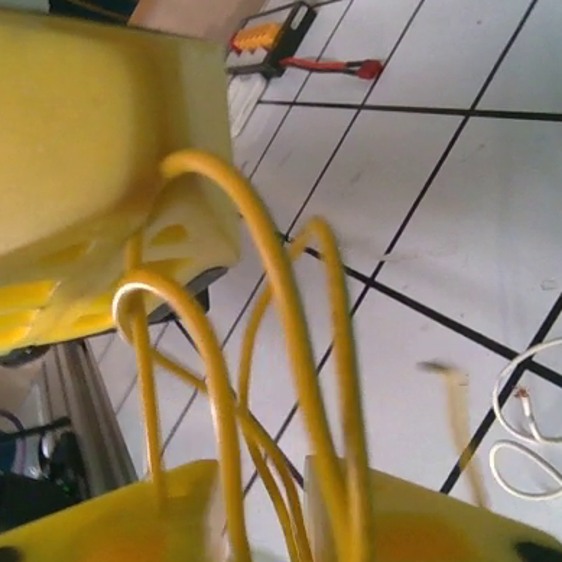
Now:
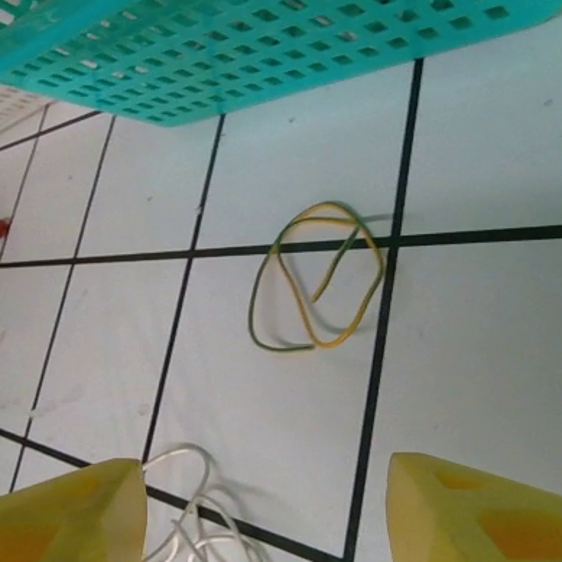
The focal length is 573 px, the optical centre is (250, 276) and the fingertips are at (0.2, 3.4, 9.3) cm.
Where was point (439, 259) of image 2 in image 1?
out of view
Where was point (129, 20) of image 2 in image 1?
out of view
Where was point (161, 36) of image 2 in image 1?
out of view
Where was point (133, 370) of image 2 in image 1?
[539, 240]
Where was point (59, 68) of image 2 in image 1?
out of view
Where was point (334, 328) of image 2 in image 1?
out of view
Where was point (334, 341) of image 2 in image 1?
out of view
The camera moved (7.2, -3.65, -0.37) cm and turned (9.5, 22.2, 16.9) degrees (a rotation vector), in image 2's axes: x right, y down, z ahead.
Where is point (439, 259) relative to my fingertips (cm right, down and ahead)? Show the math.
In image 1: out of view, so can't triangulate
Depth ≈ 17.4 cm
Right of the camera = (x - centre x) · depth / focal length = (439 - 250) · 17.4 / 573 = 5.7 cm
Down from the camera = (y - centre y) · depth / focal length = (259 - 276) · 17.4 / 573 = -0.5 cm
From the fingertips = (right, down, depth) - fingertips = (5.7, -0.5, 17.4) - (0.2, 3.4, 9.3) = (5.5, -3.9, 8.1) cm
Is that point where the fingertips would close? no
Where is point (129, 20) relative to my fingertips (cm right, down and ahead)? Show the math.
In image 1: out of view, so can't triangulate
Depth ≈ 17.5 cm
Right of the camera = (x - centre x) · depth / focal length = (129 - 250) · 17.5 / 573 = -3.7 cm
Down from the camera = (y - centre y) · depth / focal length = (20 - 276) · 17.5 / 573 = -7.8 cm
From the fingertips = (right, down, depth) - fingertips = (-3.7, -7.8, 17.5) - (0.2, 3.4, 9.3) = (-3.9, -11.2, 8.2) cm
Is that point where the fingertips would close? no
